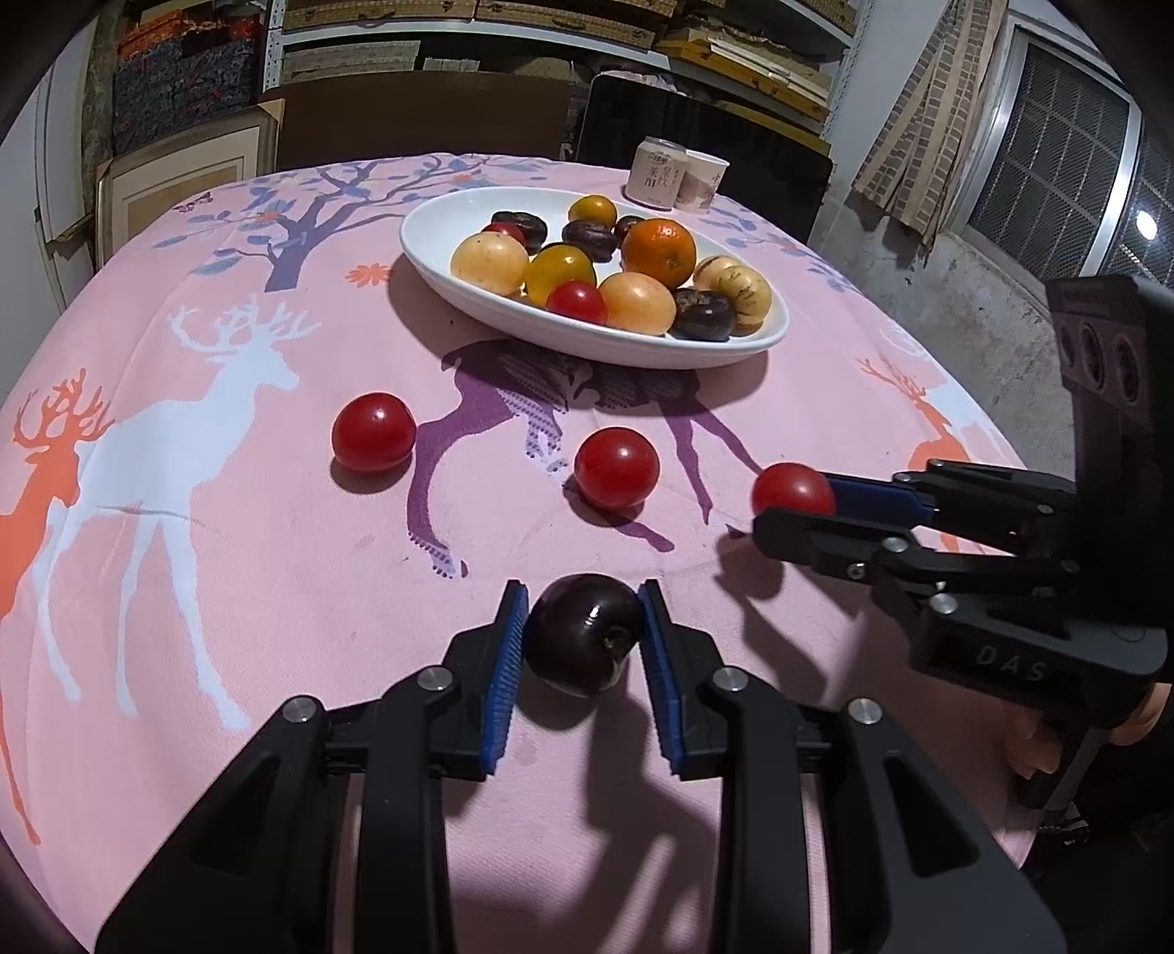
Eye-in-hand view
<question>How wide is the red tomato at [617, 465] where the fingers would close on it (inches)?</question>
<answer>1.2 in.</answer>
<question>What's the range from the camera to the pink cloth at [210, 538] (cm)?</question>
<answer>11.7 cm.</answer>
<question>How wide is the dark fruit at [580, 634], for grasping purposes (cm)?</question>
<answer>2.6 cm.</answer>
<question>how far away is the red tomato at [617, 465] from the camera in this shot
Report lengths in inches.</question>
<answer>6.1 in.</answer>
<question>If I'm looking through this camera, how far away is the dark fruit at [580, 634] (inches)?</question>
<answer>4.0 in.</answer>
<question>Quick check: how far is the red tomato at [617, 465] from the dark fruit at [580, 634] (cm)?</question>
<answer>6.8 cm.</answer>
